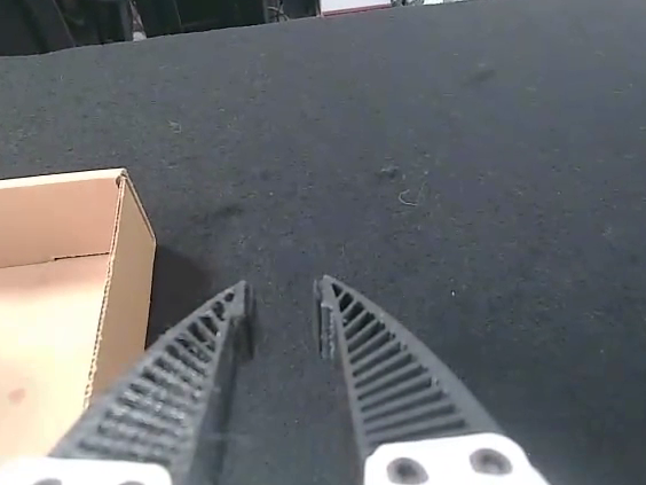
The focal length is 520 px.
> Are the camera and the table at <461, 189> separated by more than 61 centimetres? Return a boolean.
False
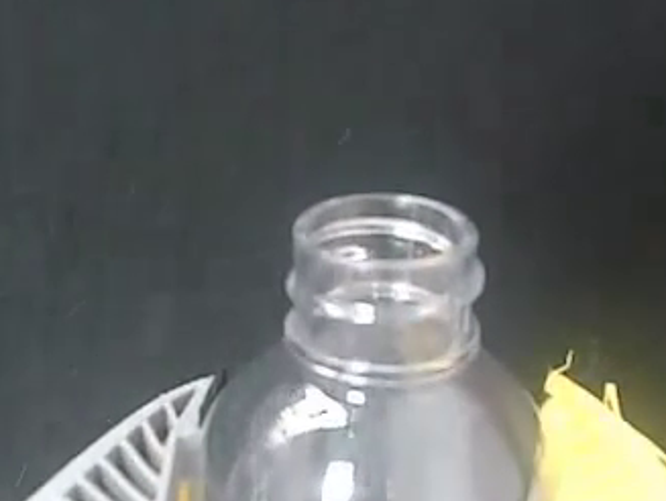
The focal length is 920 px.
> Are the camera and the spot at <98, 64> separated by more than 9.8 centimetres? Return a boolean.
True
